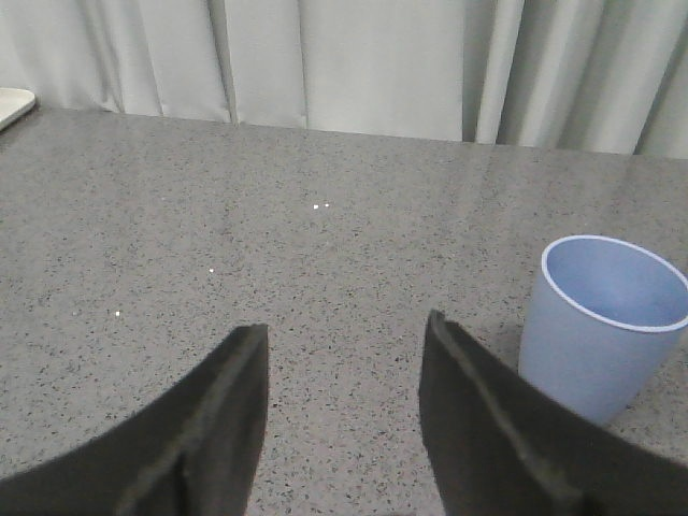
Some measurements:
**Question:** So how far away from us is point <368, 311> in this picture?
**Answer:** 400mm

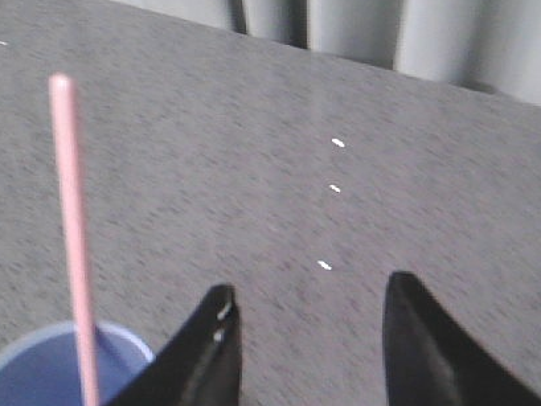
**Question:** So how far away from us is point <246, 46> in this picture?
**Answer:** 583mm

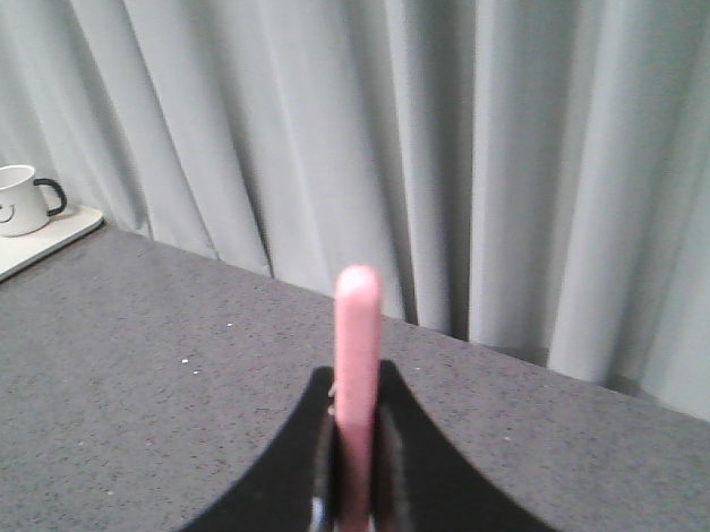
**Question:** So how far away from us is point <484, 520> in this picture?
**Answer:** 63mm

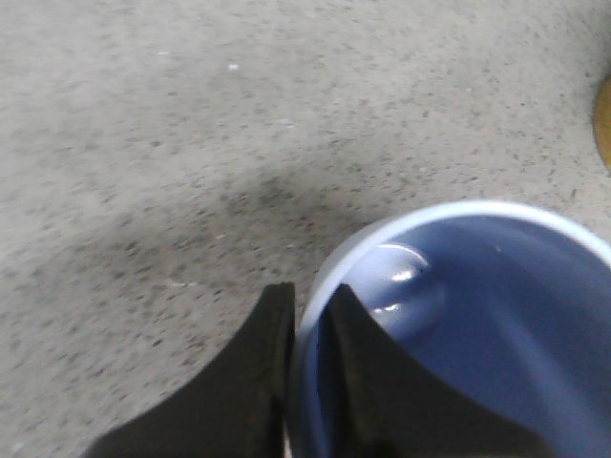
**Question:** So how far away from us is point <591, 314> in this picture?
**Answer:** 123mm

